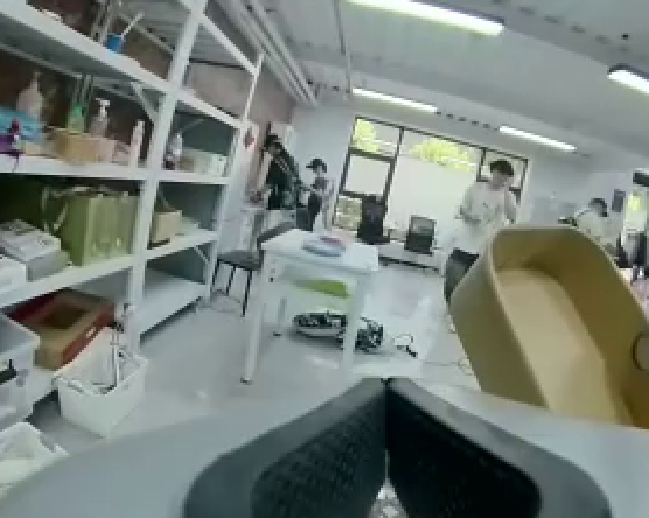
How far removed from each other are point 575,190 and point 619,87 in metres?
1.879

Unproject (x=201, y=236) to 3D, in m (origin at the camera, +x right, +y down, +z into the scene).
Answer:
(-0.830, -0.138, 2.370)

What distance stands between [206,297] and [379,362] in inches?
52.46

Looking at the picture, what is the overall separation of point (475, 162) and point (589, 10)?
269.0 cm

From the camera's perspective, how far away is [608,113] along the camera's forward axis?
3.152m

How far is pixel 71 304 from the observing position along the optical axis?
1.633 meters

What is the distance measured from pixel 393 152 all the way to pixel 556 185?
7.735 ft

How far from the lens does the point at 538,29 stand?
80.19 inches

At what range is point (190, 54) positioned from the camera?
2267 millimetres

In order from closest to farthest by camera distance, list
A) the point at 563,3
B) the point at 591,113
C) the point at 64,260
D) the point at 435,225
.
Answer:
1. the point at 64,260
2. the point at 563,3
3. the point at 591,113
4. the point at 435,225

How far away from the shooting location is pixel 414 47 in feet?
10.777

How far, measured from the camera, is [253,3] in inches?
95.02

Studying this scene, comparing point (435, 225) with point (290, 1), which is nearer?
point (290, 1)

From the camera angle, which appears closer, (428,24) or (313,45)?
(428,24)

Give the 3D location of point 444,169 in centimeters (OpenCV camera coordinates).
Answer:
(162.0, -120.7, 447.8)

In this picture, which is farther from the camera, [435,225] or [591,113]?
[435,225]

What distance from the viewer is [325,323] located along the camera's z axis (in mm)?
2652

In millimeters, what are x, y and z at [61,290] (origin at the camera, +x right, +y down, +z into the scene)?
(-1410, 202, 1733)

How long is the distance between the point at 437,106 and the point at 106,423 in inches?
179.13

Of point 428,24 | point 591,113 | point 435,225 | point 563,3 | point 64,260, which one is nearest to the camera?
point 64,260

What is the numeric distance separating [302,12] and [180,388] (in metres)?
3.483

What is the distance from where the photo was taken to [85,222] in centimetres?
127.3

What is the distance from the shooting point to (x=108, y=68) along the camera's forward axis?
118.3 cm
